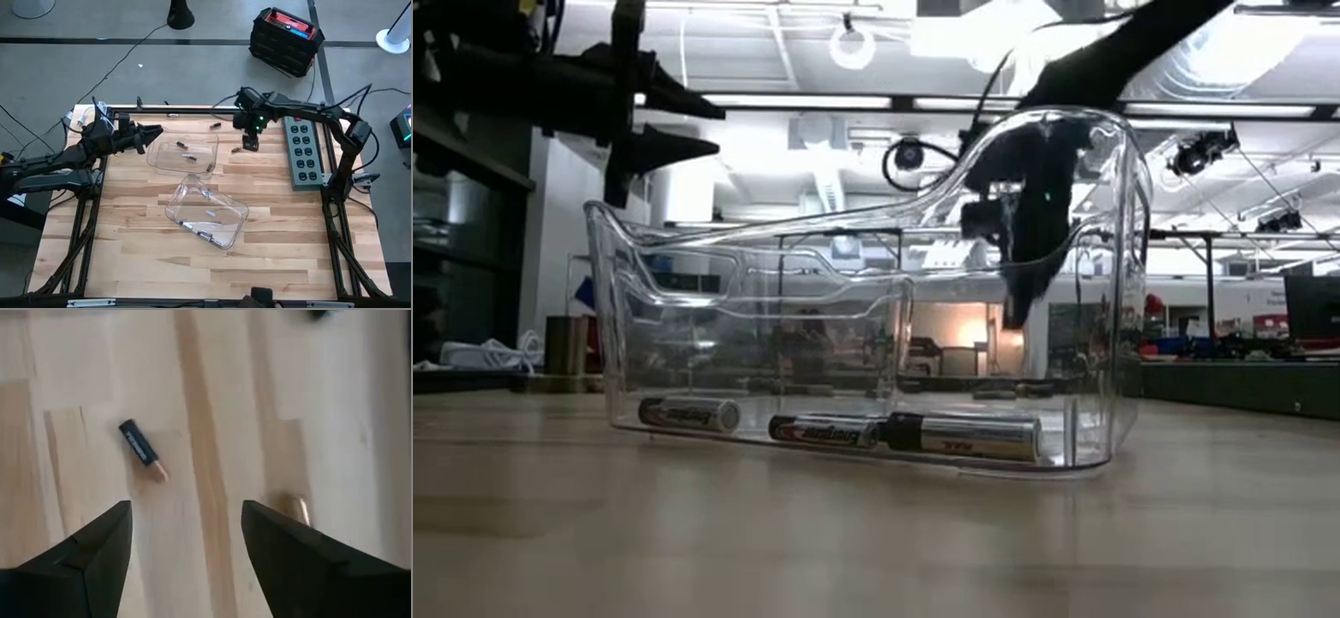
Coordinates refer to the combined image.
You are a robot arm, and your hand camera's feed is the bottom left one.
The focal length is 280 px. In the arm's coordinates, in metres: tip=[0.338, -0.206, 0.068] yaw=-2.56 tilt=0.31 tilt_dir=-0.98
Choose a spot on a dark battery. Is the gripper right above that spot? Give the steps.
Dark battery: at (143, 450)
Where the gripper would land: (181, 486)
Error right in the image ~ -0.024 m
Error up in the image ~ 0.023 m
Image right, in the arm's axes = (cos(yaw), sin(yaw)) = (cos(-2.56), sin(-2.56)) = (-0.836, -0.549)
Image up, in the arm's axes = (-sin(yaw), cos(yaw)) = (0.549, -0.836)
Move = error right * image right + error up * image up = -0.024 * (-0.836, -0.549) + 0.023 * (0.549, -0.836) = (0.033, -0.006) m
New position = tip + move = (0.338, -0.206) + (0.033, -0.006) = (0.371, -0.212) m
Length of the move = sqrt(0.033**2 + (-0.006)**2) = 0.034 m
Lined up (within 0.02 m)? 0.034 >= 0.02, so no
